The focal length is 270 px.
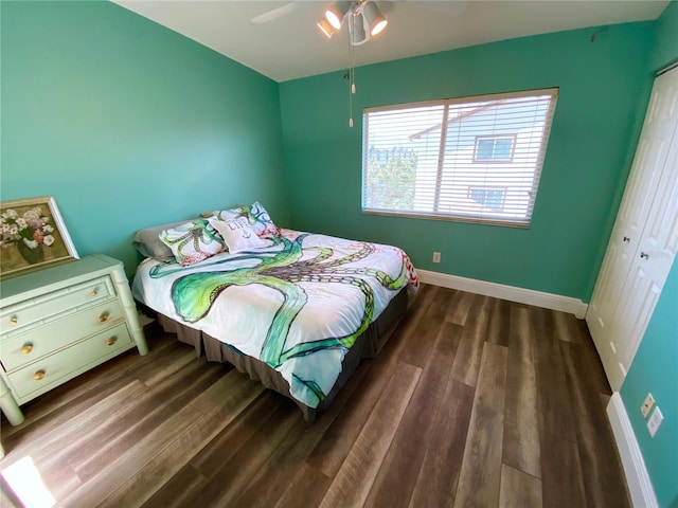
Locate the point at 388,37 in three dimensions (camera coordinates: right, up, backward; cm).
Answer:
(41, 180, -224)

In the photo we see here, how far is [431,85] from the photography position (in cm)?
257

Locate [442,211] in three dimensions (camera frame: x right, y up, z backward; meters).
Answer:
(1.11, 0.46, -2.89)

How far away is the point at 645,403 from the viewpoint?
1239 millimetres

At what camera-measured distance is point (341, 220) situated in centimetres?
351

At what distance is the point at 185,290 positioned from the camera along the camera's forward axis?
182 cm

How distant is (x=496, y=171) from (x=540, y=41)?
100cm

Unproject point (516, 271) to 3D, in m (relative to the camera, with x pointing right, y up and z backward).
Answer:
(1.77, -0.17, -2.68)

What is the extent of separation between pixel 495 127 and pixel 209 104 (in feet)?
8.89

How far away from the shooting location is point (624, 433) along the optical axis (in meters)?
1.33

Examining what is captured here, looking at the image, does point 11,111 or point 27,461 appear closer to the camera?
point 27,461

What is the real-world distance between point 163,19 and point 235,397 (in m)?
2.84

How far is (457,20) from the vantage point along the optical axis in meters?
1.97

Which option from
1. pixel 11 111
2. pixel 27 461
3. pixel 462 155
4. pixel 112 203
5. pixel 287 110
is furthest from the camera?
pixel 287 110

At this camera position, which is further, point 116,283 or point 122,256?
point 122,256

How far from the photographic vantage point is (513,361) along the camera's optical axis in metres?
1.93

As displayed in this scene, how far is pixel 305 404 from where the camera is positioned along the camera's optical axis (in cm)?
140

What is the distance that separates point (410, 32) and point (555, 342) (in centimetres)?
272

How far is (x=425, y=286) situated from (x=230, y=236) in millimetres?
2161

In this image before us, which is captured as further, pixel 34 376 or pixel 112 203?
pixel 112 203

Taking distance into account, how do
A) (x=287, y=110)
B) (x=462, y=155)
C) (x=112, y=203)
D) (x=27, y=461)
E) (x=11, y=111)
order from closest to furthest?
(x=27, y=461), (x=11, y=111), (x=112, y=203), (x=462, y=155), (x=287, y=110)

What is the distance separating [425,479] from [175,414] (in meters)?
1.40

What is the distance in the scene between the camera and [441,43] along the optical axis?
7.64 ft
